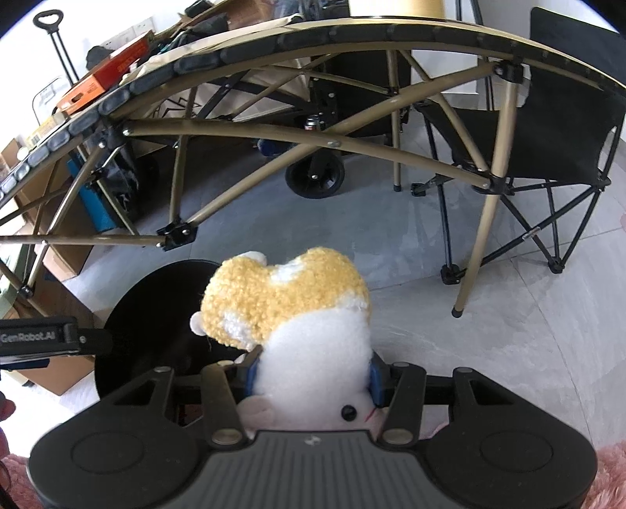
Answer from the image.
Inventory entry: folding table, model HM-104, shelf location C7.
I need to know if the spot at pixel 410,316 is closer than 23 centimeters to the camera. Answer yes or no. No.
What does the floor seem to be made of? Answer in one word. Tile
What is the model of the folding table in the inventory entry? The folding table's model is HM-104.
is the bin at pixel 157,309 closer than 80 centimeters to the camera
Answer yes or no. Yes.
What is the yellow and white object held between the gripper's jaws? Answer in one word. Plush
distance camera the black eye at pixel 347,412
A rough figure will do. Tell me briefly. It's 9 centimeters away.
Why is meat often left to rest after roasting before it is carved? Resting helps the meat hold on to its juices when it is cut.
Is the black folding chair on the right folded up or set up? The black chair is set up, with its legs spread on the floor.
